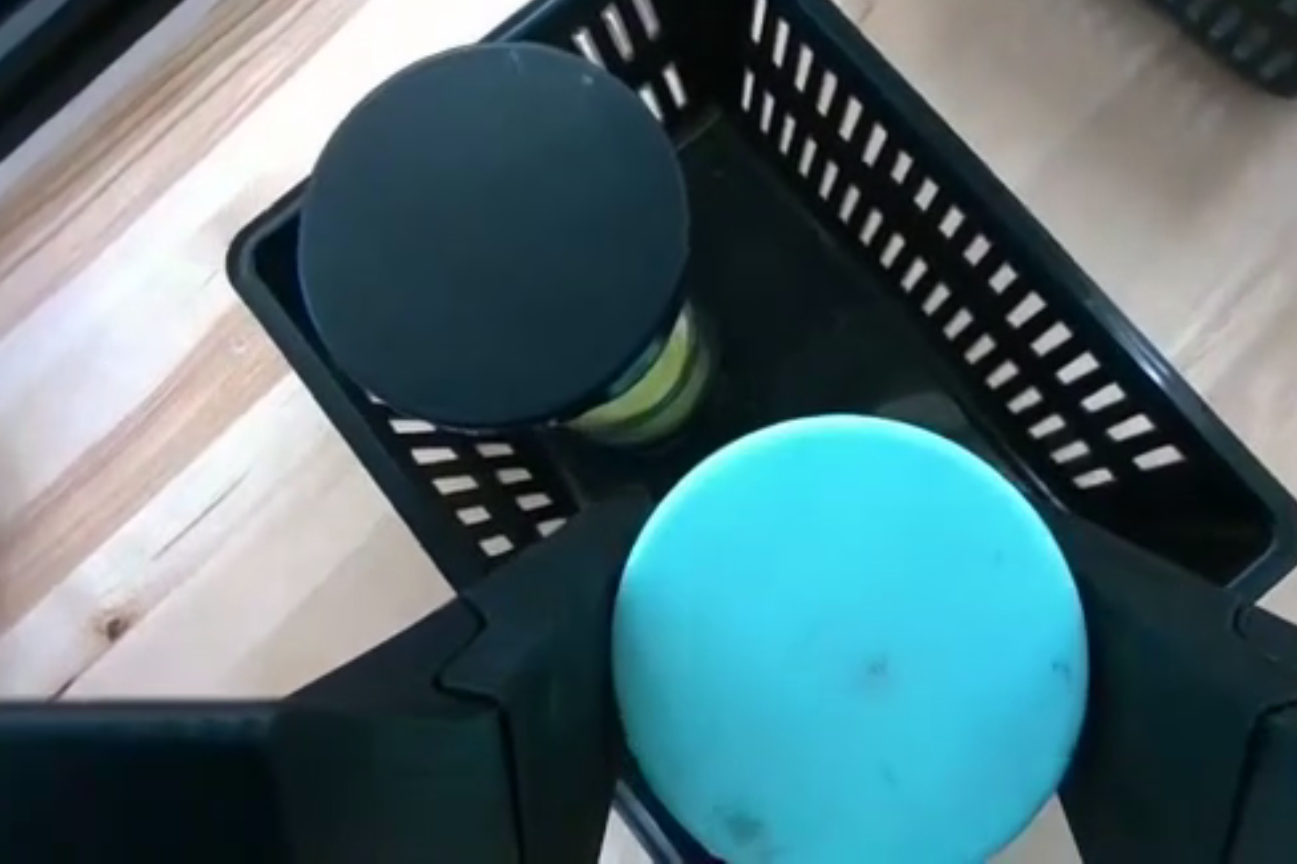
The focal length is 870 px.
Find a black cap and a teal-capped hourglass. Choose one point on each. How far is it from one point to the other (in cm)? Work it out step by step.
Black cap: at (495, 232), depth: about 9.6 cm
Teal-capped hourglass: at (843, 570), depth: about 7.7 cm
Offset across the image: about 5.0 cm
Depth offset = 9.6 - 7.7 = 1.9 cm
Total distance = sqrt(offset across the image^2 + depth offset^2) = sqrt(5.0^2 + 1.9^2) = 5.3 cm
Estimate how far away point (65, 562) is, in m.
0.201
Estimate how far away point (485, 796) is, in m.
0.058
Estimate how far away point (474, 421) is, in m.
0.094
